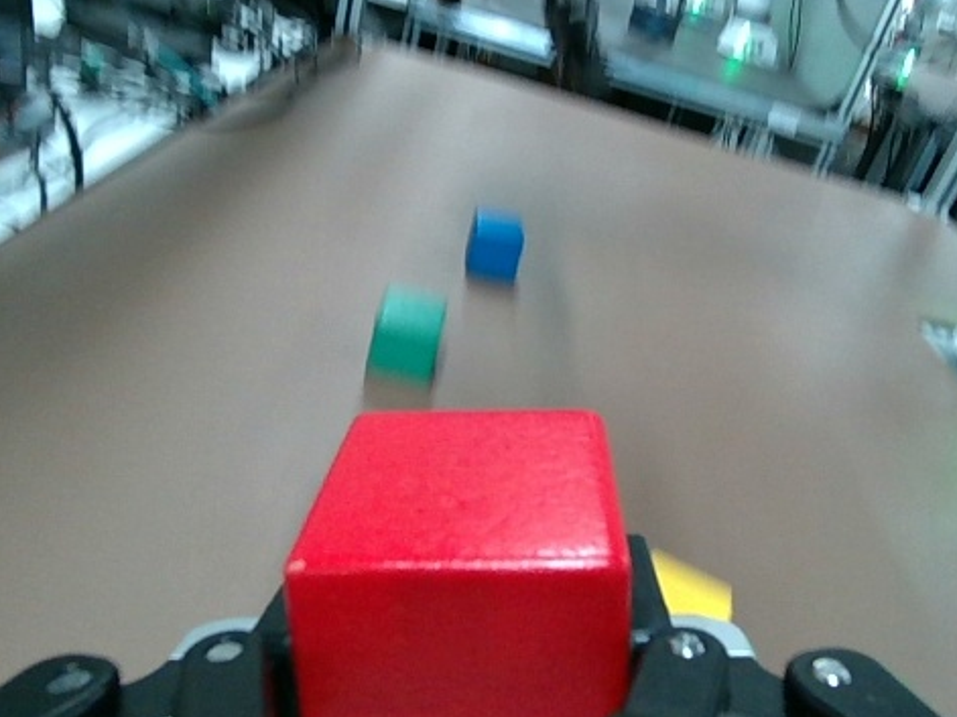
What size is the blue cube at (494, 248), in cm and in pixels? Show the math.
Actual span ≈ 6.5 cm
Endpoints: (489, 278), (502, 212)
Span in pixels = √((502 - 489)² + (278 - 212)²) = 67 px
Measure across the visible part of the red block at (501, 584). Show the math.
Actual span ≈ 4.9 cm
Endpoints: (285, 584), (628, 584)
Span in pixels = 628 - 285 = 343 px
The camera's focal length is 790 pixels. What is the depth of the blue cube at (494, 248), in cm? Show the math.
Depth = focal length × actual span / span in pixels = 790 × 6.5 / 67 = 76.6 cm
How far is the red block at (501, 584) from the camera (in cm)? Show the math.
Depth = focal length × actual span / span in pixels = 790 × 4.9 / 343 = 11.3 cm
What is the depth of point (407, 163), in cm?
98.8
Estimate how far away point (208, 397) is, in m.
0.52
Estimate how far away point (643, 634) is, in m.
0.12
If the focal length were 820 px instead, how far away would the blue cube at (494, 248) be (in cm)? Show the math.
Depth = focal length × actual span / span in pixels = 820 × 6.5 / 67 = 79.6 cm
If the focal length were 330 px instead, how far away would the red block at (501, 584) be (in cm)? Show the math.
Depth = focal length × actual span / span in pixels = 330 × 4.9 / 343 = 4.7 cm
